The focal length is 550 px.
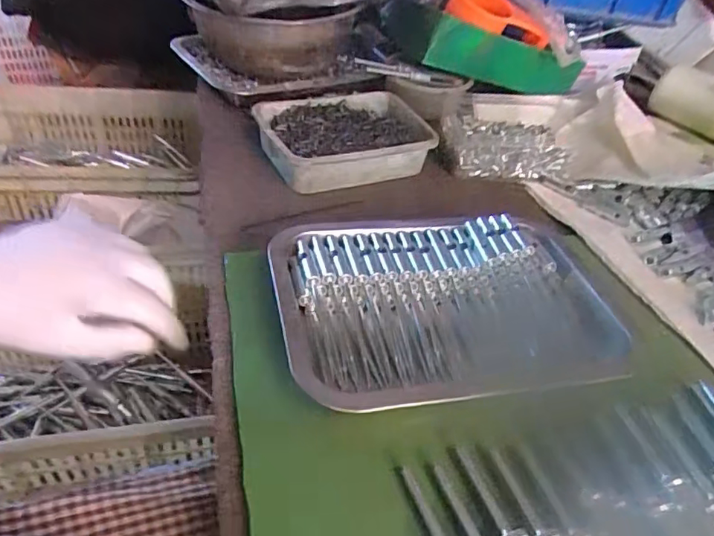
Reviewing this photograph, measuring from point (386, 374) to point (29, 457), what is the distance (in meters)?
0.49

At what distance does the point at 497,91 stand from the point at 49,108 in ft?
3.80

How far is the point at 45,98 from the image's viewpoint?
4.432 feet

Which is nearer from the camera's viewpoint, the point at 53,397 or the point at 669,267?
the point at 669,267

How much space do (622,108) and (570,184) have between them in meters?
0.17

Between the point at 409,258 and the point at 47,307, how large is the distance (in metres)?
0.26

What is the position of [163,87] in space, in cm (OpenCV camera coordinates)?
(-48.0, -44.5, 136.9)

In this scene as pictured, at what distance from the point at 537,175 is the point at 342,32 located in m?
0.29

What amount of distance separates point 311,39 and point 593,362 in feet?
1.58

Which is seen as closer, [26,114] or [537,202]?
[537,202]

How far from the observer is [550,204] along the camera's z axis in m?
0.61

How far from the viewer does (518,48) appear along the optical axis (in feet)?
2.31

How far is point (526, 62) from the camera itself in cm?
70.8

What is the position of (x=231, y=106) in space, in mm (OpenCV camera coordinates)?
(-151, -193, 665)

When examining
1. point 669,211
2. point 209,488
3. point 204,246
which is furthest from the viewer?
point 204,246

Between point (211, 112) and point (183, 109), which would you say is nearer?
point (211, 112)

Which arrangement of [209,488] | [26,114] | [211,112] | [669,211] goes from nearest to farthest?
[209,488], [669,211], [211,112], [26,114]

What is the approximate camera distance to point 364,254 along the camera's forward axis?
44.1 cm

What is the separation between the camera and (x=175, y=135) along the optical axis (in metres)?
1.43

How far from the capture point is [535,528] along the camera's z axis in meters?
0.30

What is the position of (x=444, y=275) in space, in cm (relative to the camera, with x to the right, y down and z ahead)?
(7.0, 0.6, 44.6)

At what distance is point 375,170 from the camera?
582mm

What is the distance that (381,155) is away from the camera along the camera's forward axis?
1.878 feet
